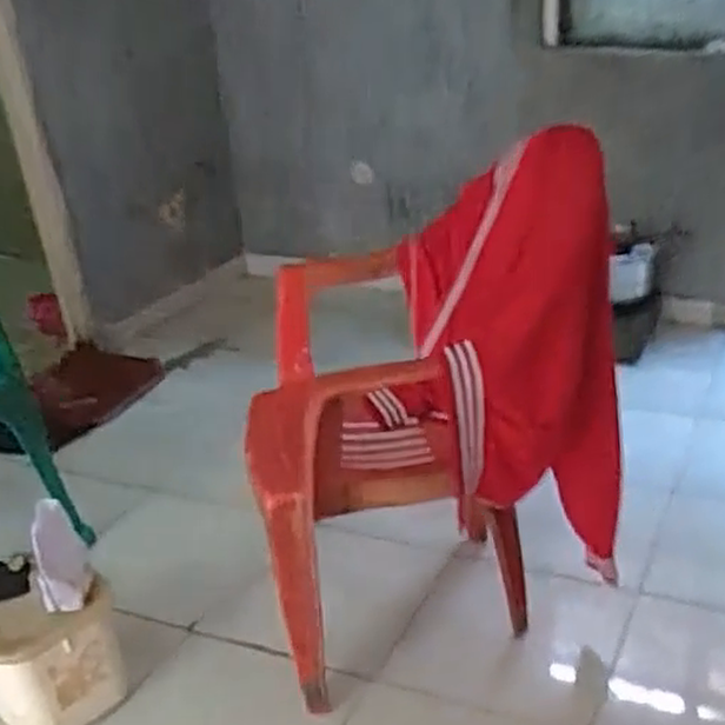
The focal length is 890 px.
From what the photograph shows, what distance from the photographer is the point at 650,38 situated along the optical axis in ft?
8.857

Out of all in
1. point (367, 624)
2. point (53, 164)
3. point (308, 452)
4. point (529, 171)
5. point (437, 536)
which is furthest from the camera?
point (53, 164)

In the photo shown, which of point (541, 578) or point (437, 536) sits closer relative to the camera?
point (541, 578)

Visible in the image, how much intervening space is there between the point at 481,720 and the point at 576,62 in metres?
2.041

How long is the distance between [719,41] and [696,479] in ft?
4.529

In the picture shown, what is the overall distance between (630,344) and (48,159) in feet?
5.692

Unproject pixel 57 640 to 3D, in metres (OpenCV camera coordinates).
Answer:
(-0.487, 0.450, 1.442)

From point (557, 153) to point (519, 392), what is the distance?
0.418 m

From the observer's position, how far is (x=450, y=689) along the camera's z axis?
1566mm

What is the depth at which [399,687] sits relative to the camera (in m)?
1.592

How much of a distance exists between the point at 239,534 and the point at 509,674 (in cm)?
75.6

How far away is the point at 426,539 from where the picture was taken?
1967 mm

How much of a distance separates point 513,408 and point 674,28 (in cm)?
177.5

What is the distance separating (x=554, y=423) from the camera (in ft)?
4.551

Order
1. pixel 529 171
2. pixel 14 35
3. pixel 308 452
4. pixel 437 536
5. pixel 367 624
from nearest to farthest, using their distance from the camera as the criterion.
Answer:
pixel 308 452 < pixel 529 171 < pixel 367 624 < pixel 437 536 < pixel 14 35

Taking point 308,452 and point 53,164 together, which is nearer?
point 308,452

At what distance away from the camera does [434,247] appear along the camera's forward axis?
1760 mm

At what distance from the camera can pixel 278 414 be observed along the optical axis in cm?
135.5

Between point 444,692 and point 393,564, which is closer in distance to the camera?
point 444,692

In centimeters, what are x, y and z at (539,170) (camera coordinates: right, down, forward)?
(30.3, -32.2, 152.7)

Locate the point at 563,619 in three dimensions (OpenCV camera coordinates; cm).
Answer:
(38.4, 49.3, 162.7)

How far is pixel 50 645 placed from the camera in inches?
56.35

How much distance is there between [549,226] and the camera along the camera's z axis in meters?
1.592
